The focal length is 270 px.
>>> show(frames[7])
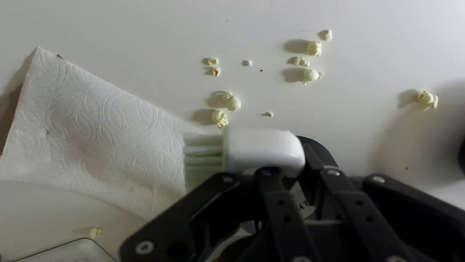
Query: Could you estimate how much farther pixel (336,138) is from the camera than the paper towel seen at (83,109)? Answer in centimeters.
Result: 5.8cm
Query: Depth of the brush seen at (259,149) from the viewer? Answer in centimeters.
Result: 13.5cm
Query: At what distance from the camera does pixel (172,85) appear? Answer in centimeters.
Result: 30.0cm
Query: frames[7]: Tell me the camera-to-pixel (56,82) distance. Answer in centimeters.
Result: 28.4cm
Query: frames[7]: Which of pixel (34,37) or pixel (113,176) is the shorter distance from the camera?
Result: pixel (34,37)
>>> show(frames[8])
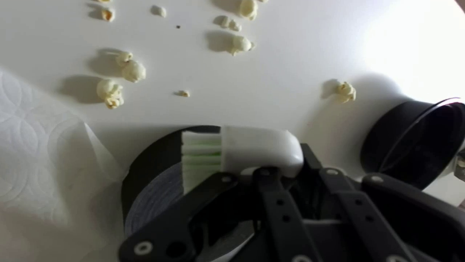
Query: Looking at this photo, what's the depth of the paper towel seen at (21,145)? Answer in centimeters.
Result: 20.5cm
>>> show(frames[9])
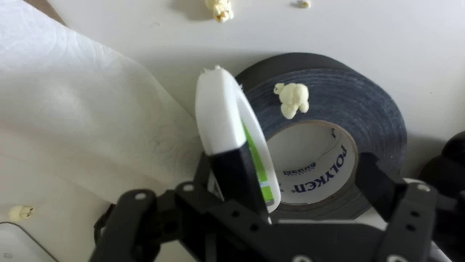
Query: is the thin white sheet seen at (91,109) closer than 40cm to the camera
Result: yes
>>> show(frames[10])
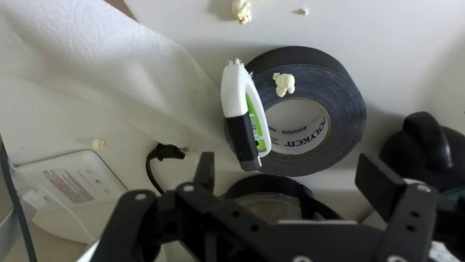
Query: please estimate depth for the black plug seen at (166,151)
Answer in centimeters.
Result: 38.8cm
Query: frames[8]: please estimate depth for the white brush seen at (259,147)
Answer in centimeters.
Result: 13.5cm
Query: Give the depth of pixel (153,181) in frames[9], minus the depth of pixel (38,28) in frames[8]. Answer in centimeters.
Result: 6.7cm
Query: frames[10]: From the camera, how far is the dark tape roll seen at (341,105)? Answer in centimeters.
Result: 28.3cm
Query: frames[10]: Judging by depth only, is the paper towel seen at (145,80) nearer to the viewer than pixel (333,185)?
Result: yes
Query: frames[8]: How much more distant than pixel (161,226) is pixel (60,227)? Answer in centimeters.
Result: 15.9cm
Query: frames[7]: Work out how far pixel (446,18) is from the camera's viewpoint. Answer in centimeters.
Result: 28.4cm
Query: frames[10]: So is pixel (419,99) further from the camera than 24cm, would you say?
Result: yes
